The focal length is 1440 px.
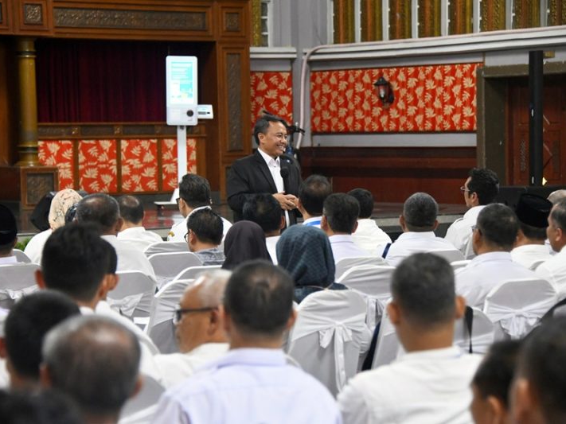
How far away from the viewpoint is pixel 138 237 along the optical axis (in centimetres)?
851

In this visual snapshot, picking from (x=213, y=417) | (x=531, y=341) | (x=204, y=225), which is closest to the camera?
(x=531, y=341)

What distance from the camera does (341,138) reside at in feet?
66.9

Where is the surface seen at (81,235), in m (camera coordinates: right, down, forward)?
(-0.57, 0.06, 4.05)

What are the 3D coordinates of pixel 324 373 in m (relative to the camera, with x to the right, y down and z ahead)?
(0.17, 0.66, 5.85)

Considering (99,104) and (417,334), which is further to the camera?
(99,104)

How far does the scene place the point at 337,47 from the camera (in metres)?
19.9

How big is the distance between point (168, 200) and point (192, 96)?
2512 mm

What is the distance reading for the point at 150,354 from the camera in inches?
152

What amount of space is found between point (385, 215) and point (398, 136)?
16.5ft

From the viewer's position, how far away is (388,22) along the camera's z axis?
19551 millimetres

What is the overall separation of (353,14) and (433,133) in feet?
7.19

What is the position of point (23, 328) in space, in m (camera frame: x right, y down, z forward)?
(-0.53, 0.24, 2.95)

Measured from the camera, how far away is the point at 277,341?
129 inches

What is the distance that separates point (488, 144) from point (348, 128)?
2591mm

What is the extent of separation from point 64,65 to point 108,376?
1622 cm

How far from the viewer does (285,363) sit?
3206 millimetres

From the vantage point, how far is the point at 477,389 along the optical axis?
9.12 feet

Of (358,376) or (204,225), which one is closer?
(358,376)

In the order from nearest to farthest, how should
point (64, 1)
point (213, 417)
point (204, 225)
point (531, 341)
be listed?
point (531, 341), point (213, 417), point (204, 225), point (64, 1)

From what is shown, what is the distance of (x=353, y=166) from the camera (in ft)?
66.1

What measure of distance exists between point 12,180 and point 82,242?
12.7 meters
